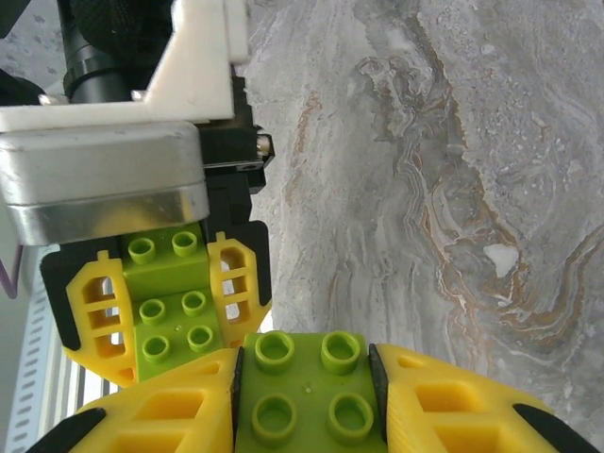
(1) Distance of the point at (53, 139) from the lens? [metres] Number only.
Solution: 0.074
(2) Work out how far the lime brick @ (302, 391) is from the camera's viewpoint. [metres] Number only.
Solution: 0.083
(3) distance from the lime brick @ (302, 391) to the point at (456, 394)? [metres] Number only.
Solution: 0.032
